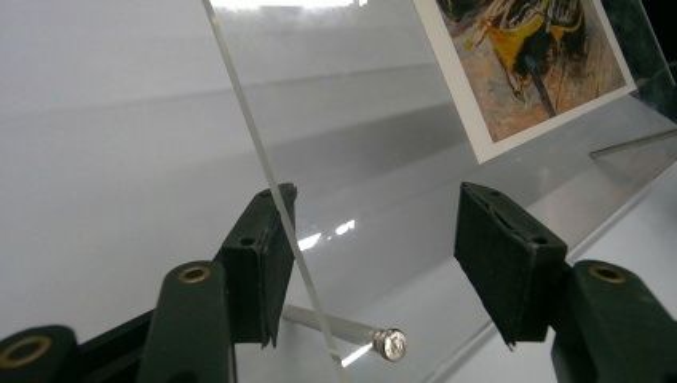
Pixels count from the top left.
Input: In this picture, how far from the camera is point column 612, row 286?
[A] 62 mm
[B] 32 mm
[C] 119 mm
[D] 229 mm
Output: [A] 62 mm
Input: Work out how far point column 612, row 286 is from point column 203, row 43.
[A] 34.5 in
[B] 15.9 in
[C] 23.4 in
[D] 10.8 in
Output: [D] 10.8 in
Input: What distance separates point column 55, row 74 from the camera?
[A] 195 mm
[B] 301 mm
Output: [A] 195 mm
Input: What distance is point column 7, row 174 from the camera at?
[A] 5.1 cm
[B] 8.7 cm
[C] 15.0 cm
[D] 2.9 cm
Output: [C] 15.0 cm
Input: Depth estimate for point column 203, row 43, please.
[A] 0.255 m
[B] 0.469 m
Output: [A] 0.255 m
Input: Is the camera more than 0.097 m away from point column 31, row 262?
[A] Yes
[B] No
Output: [A] Yes
